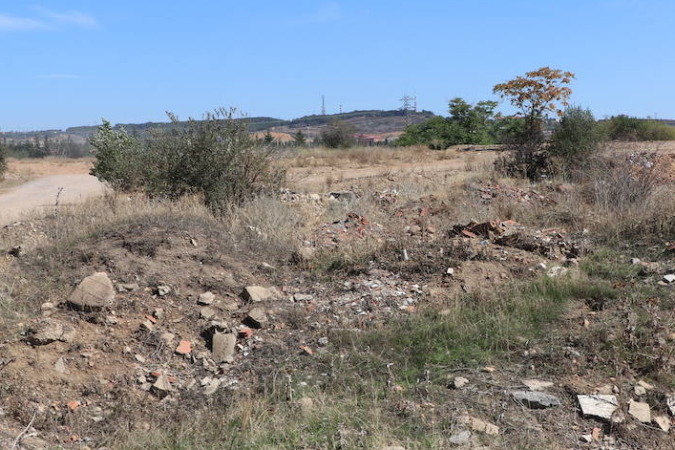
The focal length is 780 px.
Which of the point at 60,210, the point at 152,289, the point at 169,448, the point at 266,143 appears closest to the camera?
the point at 169,448

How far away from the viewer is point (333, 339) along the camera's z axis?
25.6 ft

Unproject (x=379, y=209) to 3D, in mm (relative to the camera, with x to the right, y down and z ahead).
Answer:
(751, -267, 13679)

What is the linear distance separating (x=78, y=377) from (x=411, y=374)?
3.00 m

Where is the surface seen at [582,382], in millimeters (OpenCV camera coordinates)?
(2103, 1353, 6551)

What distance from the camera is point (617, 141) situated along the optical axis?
26.1m

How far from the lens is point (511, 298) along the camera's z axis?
8043 millimetres

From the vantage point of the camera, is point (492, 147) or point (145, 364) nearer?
point (145, 364)

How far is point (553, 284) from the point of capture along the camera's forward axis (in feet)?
26.8

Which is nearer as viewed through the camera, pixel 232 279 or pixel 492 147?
pixel 232 279

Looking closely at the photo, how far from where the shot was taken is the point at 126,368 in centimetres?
764

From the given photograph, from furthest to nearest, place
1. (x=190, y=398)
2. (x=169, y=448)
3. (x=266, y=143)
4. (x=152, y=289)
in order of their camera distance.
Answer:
(x=266, y=143) → (x=152, y=289) → (x=190, y=398) → (x=169, y=448)

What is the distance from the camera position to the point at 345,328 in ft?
26.3

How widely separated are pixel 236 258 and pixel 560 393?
473 cm

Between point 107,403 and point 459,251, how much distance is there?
4374mm

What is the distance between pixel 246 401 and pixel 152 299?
2543mm

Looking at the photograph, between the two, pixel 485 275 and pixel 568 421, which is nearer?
pixel 568 421

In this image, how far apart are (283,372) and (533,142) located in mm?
15539

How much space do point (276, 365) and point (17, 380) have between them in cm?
221

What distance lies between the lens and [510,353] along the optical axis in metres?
7.15

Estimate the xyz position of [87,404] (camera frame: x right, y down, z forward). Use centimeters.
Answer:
(-214, 155, 713)

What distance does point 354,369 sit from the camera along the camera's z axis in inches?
282

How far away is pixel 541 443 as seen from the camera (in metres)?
5.66
